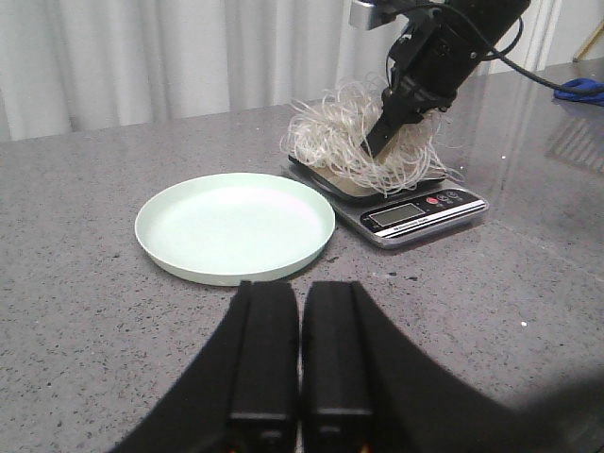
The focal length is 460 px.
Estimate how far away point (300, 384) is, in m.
0.094
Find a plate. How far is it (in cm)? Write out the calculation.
Pixel: (227, 228)
Edge pixels: (135, 229), (333, 229)
Apparent size = 333 - 135 = 198 px
Physical size ≈ 17.9 cm
Distance from the camera = focal length × physical size / apparent size = 460 × 17.9 / 198 = 41.6 cm
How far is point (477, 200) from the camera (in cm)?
47.9
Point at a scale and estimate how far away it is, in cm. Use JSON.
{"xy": [410, 216], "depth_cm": 44.6}
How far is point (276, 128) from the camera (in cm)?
72.8
